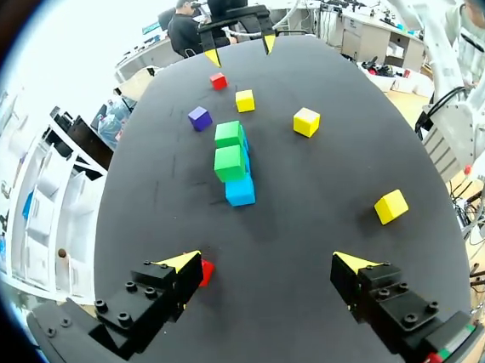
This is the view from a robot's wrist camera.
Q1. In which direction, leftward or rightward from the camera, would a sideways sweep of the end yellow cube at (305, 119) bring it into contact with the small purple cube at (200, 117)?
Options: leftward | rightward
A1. leftward

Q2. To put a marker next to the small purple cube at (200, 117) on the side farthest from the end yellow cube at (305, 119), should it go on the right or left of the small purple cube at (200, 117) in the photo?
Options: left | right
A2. left

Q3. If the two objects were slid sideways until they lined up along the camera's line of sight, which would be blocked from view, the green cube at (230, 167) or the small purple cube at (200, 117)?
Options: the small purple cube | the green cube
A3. the small purple cube

